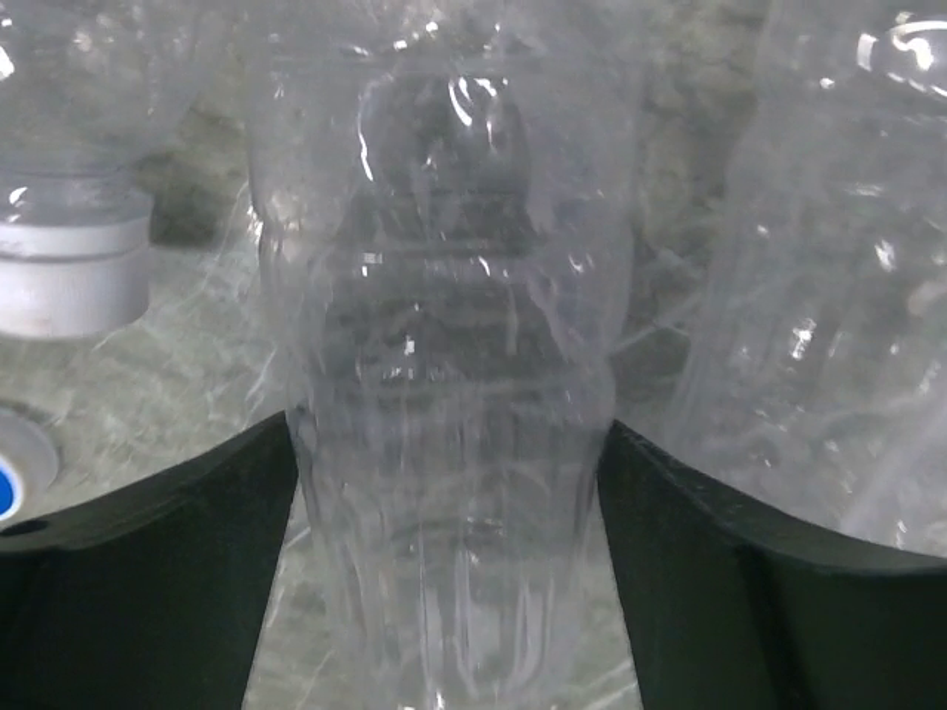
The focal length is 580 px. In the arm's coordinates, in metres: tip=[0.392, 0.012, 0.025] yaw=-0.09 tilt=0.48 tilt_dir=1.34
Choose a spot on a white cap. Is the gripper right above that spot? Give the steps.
White cap: at (67, 272)
Where the gripper would land: (448, 418)
Gap right in the image ≈ -0.067 m
Gap up in the image ≈ 0.049 m
Image right, in the arm's axes = (cos(yaw), sin(yaw)) = (cos(-0.09), sin(-0.09)) = (0.996, -0.090)
Image up, in the arm's axes = (-sin(yaw), cos(yaw)) = (0.090, 0.996)
Move = gap right × image right + gap up × image up = -0.067 × (0.996, -0.090) + 0.049 × (0.090, 0.996) = (-0.062, 0.055) m
Goal = tip + move = (0.392, 0.012) + (-0.062, 0.055) = (0.330, 0.067) m
Length of the move = √((-0.062)² + 0.055²) = 0.083 m
Lined up (within 0.02 m)? 0.083 ≥ 0.02, so no
